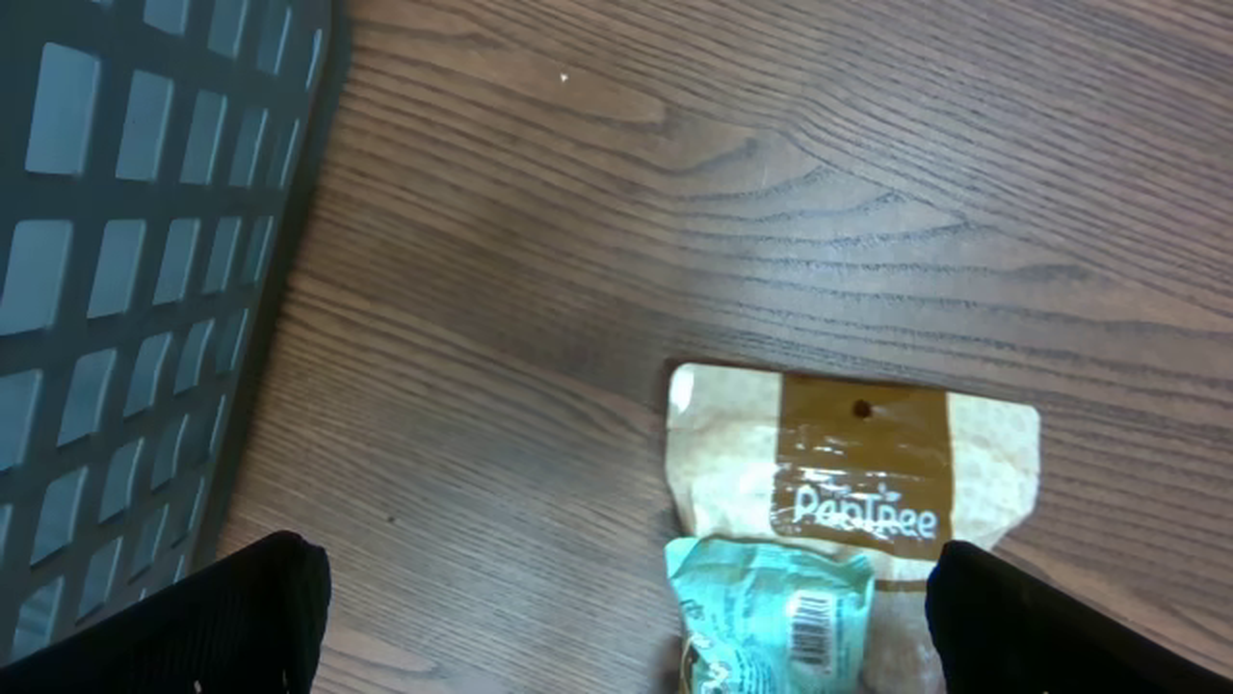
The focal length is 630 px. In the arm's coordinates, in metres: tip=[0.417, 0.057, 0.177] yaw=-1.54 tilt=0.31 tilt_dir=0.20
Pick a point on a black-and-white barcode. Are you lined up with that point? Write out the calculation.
Black-and-white barcode: at (815, 604)
Spot straight below the gripper: (639, 363)
Offset right in the image ~ 0.068 m
Offset up in the image ~ -0.083 m
Image right, in the arm's axes = (cos(yaw), sin(yaw)) = (cos(-1.54), sin(-1.54)) = (0.031, -1.000)
Image up, in the arm's axes = (-sin(yaw), cos(yaw)) = (1.000, 0.031)
Move = offset right * image right + offset up * image up = 0.068 * (0.031, -1.000) + (-0.083) * (1.000, 0.031) = (-0.081, -0.071) m
Goal = tip + move = (0.417, 0.057) + (-0.081, -0.071) = (0.336, -0.014) m
Length of the move = sqrt((-0.081)**2 + (-0.071)**2) = 0.108 m
Lined up (within 0.02 m)? 0.108 >= 0.02, so no
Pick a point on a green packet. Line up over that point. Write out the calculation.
Green packet: at (773, 600)
Spot straight below the gripper: (639, 363)
Offset right in the image ~ 0.053 m
Offset up in the image ~ -0.085 m
Image right, in the arm's axes = (cos(yaw), sin(yaw)) = (cos(-1.54), sin(-1.54)) = (0.031, -1.000)
Image up, in the arm's axes = (-sin(yaw), cos(yaw)) = (1.000, 0.031)
Move = offset right * image right + offset up * image up = 0.053 * (0.031, -1.000) + (-0.085) * (1.000, 0.031) = (-0.083, -0.056) m
Goal = tip + move = (0.417, 0.057) + (-0.083, -0.056) = (0.334, 0.001) m
Length of the move = sqrt((-0.083)**2 + (-0.056)**2) = 0.100 m
Lined up already (within 0.02 m)? 0.100 >= 0.02, so no
